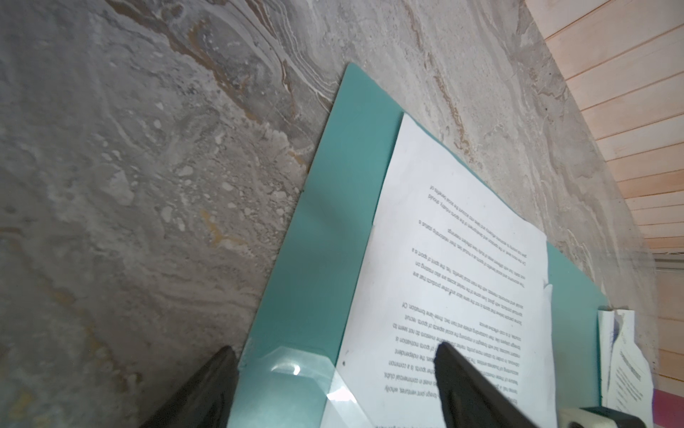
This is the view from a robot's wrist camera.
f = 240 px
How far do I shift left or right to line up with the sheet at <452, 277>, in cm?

right: 9cm

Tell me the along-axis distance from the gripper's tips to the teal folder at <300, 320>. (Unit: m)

0.02m

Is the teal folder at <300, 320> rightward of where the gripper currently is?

no

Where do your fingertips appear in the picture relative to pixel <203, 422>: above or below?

above

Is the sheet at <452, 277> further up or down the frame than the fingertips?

up

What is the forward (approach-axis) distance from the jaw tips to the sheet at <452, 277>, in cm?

8cm

